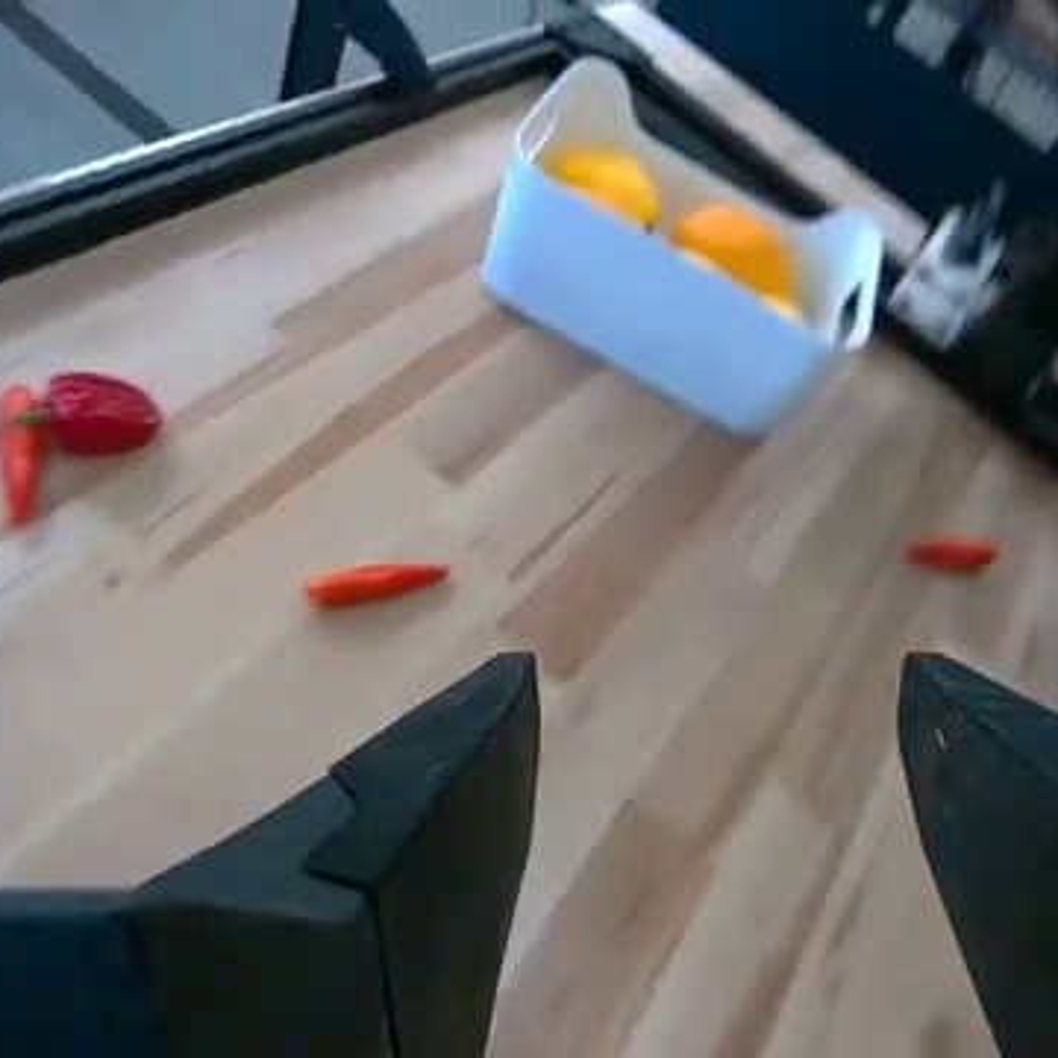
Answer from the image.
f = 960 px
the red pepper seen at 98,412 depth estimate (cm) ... 33.7
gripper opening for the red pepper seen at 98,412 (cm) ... 2.9
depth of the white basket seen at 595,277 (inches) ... 18.2
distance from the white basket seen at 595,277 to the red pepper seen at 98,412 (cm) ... 22.8
